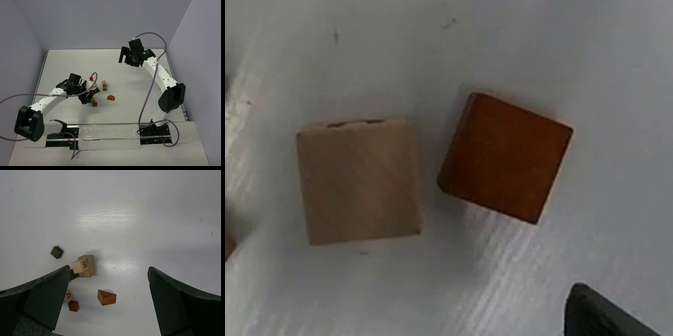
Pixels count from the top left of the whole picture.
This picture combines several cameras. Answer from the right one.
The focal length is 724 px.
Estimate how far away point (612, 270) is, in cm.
22.6
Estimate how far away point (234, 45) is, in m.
0.205
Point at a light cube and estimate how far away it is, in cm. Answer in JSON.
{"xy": [358, 177], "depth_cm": 18.6}
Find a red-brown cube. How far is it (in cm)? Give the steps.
Position in the image: (507, 156)
Edges: (452, 138), (555, 178)
Apparent size = sqrt((555 - 452)^2 + (178 - 138)^2) = 110 px
Real size ≈ 3.2 cm
Depth = focal length * real size / apparent size = 724 * 3.2 / 110 = 21.1 cm
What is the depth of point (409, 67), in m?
0.210
